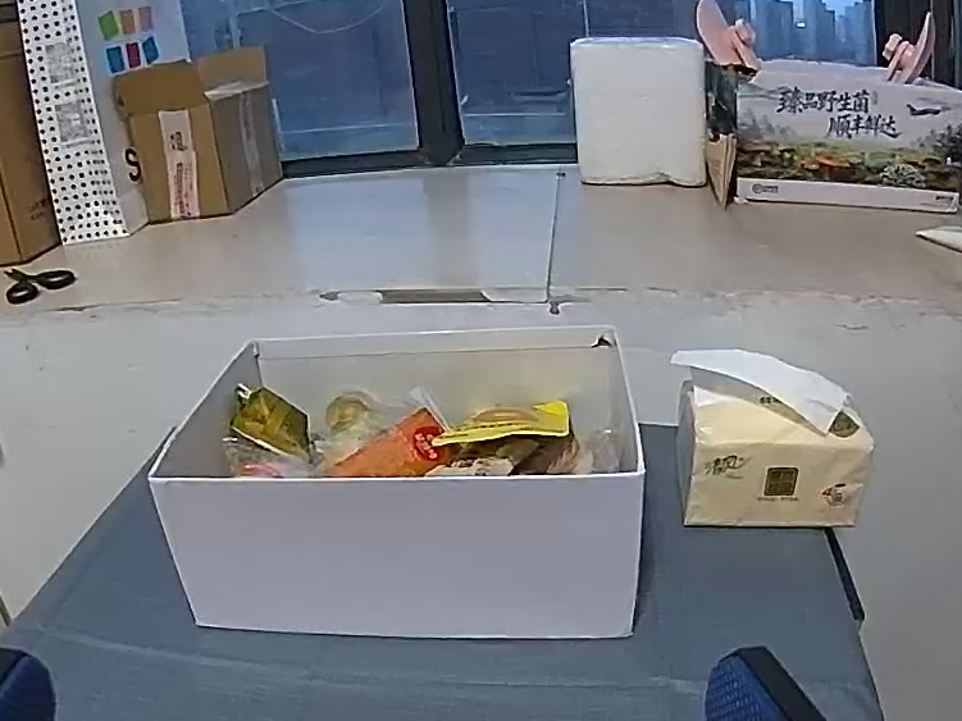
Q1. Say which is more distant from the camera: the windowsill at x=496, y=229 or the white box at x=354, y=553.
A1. the windowsill

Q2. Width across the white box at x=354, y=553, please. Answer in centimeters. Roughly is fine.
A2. approx. 28 centimeters

